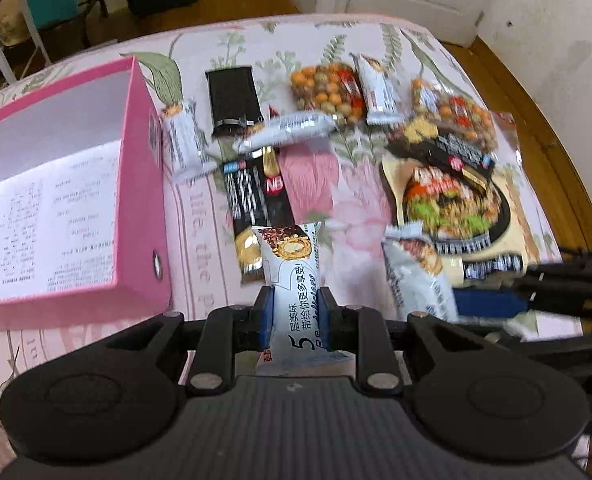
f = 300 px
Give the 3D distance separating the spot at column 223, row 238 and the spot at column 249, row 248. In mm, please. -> 32
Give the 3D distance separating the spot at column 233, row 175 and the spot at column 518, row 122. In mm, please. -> 1545
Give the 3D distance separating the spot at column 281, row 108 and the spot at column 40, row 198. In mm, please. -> 309
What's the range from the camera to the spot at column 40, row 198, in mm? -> 254
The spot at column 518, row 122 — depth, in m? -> 1.124
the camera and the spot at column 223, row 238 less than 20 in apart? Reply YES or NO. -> YES.
